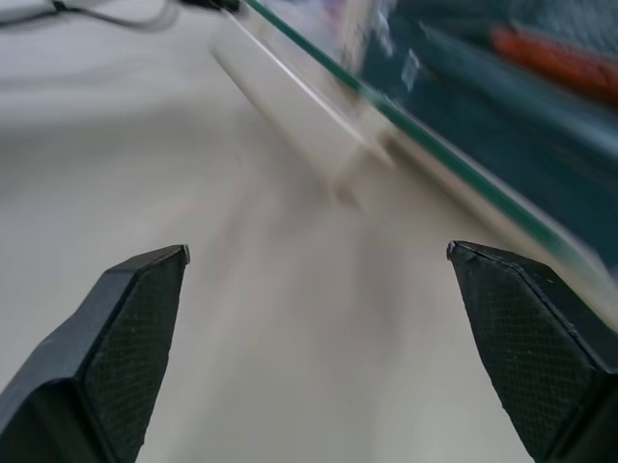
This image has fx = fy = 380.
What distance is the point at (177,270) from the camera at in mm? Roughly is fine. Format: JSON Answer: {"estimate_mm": 95}
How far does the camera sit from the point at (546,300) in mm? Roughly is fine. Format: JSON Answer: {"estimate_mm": 66}
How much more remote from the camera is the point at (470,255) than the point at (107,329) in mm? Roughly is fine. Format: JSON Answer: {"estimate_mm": 32}
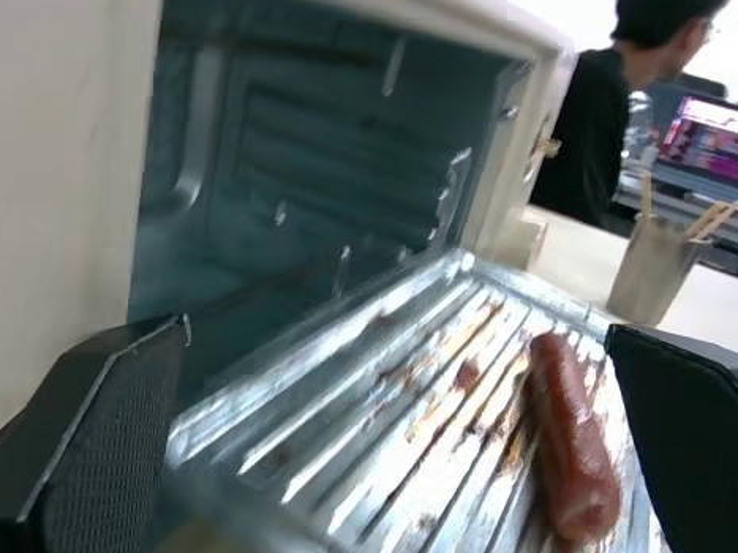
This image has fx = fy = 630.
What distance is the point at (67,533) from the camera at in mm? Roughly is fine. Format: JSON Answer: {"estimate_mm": 59}
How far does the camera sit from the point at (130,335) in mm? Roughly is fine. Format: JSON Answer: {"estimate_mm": 90}
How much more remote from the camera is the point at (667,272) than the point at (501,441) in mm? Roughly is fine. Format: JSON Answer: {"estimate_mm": 312}
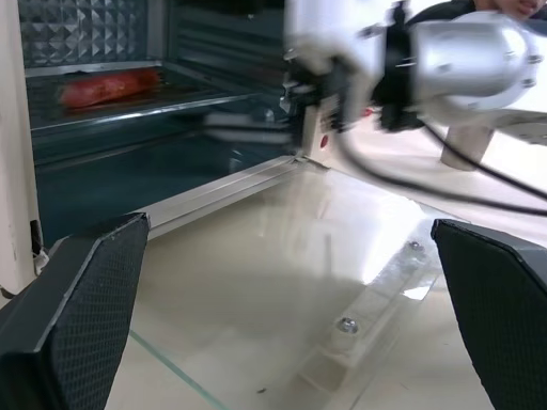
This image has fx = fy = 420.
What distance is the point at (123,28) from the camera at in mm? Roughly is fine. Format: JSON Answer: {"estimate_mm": 406}
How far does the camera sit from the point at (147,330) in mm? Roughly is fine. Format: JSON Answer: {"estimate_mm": 238}
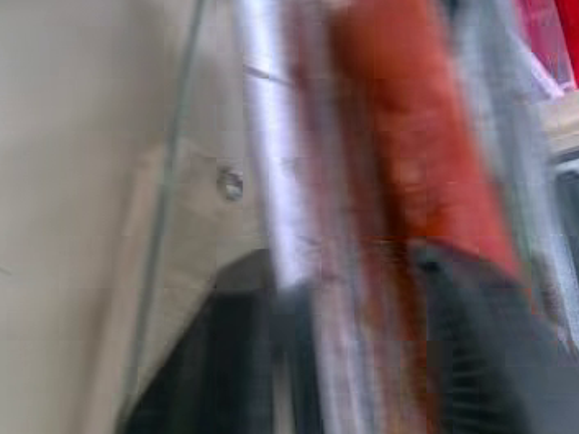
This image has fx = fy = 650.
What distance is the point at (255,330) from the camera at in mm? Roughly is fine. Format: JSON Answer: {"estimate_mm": 77}
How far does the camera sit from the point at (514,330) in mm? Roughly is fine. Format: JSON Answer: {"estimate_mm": 72}
